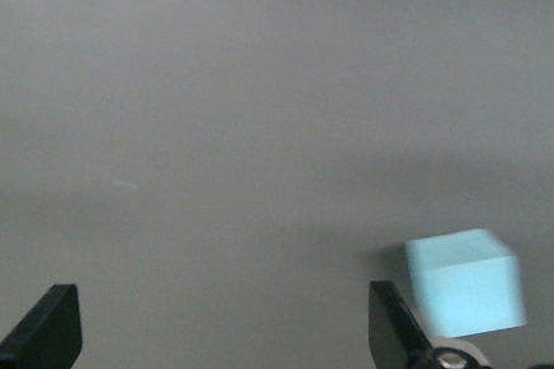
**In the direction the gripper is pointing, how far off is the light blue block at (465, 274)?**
21.7cm

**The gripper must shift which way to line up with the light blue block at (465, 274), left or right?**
right

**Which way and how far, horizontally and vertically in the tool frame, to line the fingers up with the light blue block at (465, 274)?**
17.3cm right / 7.3cm down

